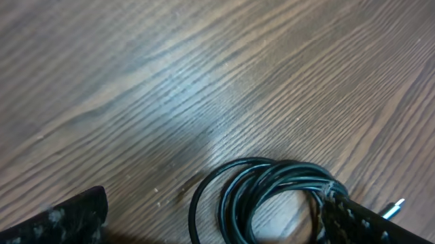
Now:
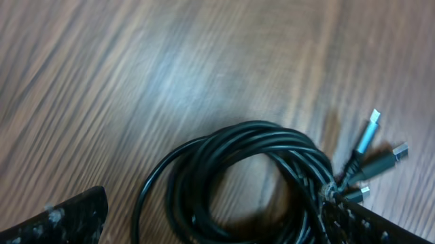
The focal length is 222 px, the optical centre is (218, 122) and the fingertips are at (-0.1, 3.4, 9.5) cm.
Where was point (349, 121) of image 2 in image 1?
[371, 197]
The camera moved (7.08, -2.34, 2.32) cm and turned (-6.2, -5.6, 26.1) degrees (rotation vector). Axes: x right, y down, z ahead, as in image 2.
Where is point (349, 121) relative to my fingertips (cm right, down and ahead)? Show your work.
In image 1: (371, 197)
Lens distortion: small
Without the rotation = (371, 197) rotated by (6.2, 5.6, -26.1) degrees = (416, 93)
Parallax in x = 416 - 349 = 67 px
Pixels from centre = 416 - 218 = 198 px
Depth = (focal length * move right - pixels from centre * move ahead) / parallax = (222 * 7.08 - 198 * 2.32) / 67 = (1571.76 - 459.36) / 67 = 1112.4 / 67 = 16.6 cm
Right of the camera = (x - centre x) * depth / focal length = (349 - 218) * 16.6 / 222 = 9.8 cm
Down from the camera = (y - centre y) * depth / focal length = (121 - 122) * 16.6 / 222 = -0.1 cm
Offset = (right, down, depth) - fingertips = (9.8, -0.1, 16.6) - (-0.1, 3.4, 9.5) = (9.9, -3.5, 7.1) cm
If I closed now, would that point be between the fingertips? no
